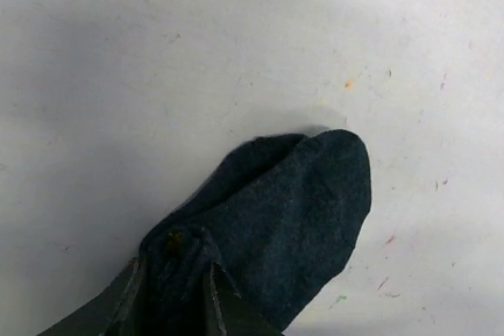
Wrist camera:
Prompt: Is it a move to the right to line the TCP up with the short dark teal fabric sock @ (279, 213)?
Response: Yes.

Prompt: The short dark teal fabric sock: how far in front of the fingers, along the direction the hand points in centimetres?
Response: Still 2.7 cm.

